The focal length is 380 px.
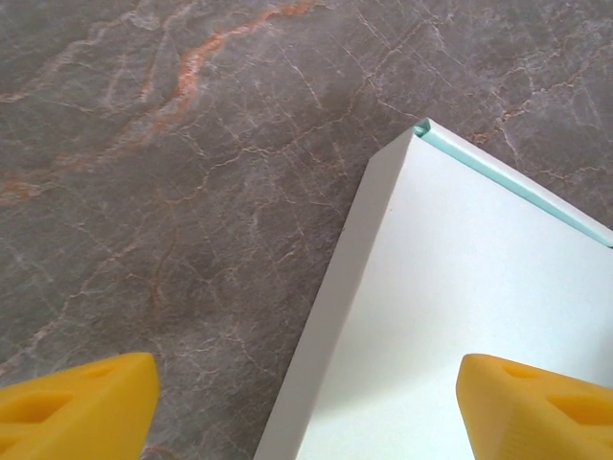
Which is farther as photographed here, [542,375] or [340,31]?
[340,31]

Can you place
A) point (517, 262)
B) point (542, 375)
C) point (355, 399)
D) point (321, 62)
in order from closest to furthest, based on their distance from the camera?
point (542, 375)
point (355, 399)
point (517, 262)
point (321, 62)

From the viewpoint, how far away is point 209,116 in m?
0.152

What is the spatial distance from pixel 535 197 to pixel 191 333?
14.0 centimetres

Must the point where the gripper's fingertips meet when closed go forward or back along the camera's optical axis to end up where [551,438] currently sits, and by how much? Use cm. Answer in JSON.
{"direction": "back", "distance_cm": 3.4}

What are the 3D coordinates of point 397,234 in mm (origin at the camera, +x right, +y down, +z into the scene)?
(31, 1, 123)

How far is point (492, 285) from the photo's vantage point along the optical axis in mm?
133

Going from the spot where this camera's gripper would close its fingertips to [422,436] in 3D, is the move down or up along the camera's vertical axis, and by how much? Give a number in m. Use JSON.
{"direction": "down", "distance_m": 0.030}

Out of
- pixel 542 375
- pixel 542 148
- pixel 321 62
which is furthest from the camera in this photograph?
pixel 542 148

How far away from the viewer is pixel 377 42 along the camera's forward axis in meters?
0.180

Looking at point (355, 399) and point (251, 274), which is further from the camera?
point (251, 274)

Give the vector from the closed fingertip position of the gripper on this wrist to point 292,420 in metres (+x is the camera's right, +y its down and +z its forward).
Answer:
(-0.004, 0.026, 0.026)

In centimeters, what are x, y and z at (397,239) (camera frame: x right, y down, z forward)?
(3.1, 0.3, 12.3)

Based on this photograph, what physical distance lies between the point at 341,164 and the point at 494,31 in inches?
4.84

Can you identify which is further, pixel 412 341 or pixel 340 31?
pixel 340 31

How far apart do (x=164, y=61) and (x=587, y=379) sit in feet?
0.681

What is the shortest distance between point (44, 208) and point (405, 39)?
174 millimetres

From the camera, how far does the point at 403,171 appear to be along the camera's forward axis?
0.127 meters

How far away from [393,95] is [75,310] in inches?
6.34

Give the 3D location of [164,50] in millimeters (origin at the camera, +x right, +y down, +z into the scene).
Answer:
(-55, -72, 149)

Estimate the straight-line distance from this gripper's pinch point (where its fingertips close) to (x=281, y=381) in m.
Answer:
0.062

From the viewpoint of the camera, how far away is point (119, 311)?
13.5 cm

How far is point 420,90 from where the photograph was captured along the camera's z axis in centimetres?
18.4

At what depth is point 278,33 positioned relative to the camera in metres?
0.165

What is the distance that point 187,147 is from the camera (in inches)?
5.83

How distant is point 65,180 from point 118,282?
4.1 centimetres

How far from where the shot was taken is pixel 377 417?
11.3 centimetres
